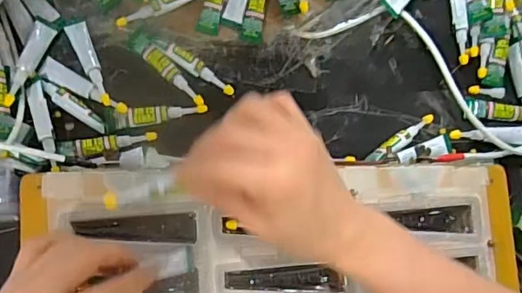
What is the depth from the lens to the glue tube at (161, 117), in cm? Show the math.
Edges: (103, 115), (206, 111)
Actual size parallel to the image plane ≈ 8.5 cm
Apparent size = √((206 - 103)² + (115 - 111)²) = 103 px
Focal length ≈ 510 px
Distance from the camera = focal length · actual size / apparent size = 510 · 8.5 / 103 = 42.1 cm
